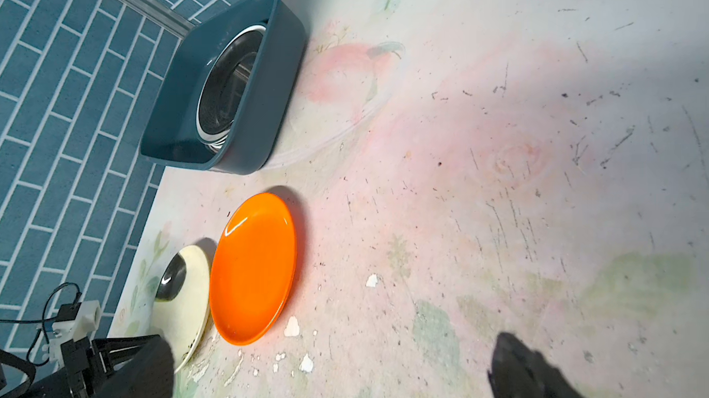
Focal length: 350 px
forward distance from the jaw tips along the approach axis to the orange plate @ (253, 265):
0.244m
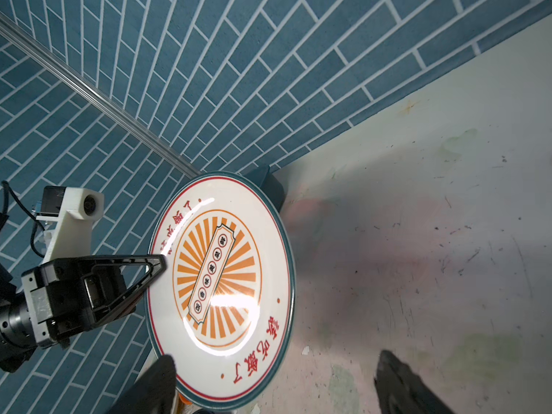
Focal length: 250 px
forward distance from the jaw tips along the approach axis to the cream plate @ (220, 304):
0.102m
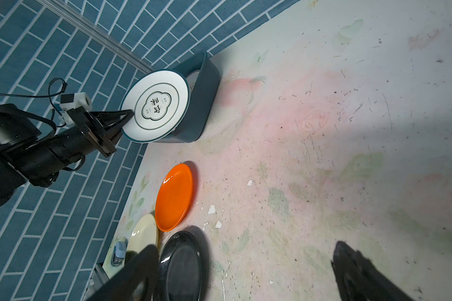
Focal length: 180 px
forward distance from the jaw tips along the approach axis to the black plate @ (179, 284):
0.133m
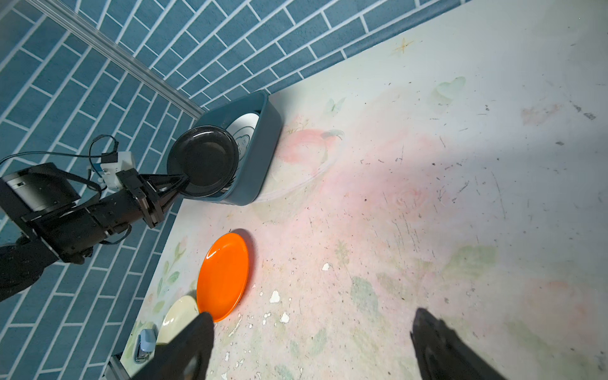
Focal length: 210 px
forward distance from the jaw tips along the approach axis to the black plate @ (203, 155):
0.385m
